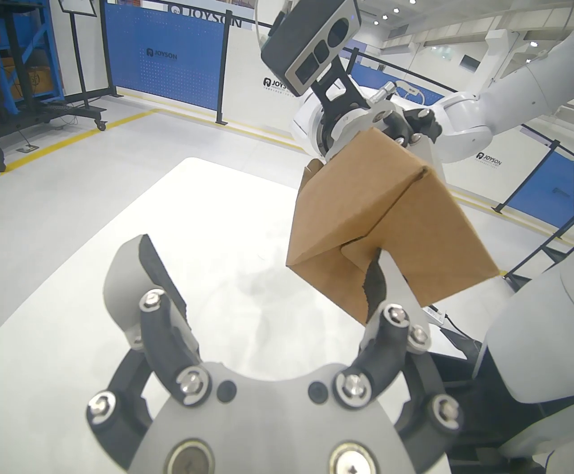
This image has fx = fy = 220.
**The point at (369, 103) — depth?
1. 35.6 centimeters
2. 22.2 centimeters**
2.

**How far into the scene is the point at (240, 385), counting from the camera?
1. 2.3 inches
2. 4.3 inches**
1.

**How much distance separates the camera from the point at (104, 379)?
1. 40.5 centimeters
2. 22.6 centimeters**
2.

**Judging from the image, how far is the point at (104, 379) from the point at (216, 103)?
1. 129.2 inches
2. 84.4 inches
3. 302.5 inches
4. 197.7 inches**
1.

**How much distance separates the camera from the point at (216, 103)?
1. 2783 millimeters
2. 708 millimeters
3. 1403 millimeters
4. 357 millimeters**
1.

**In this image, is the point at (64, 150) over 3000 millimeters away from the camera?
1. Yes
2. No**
2.

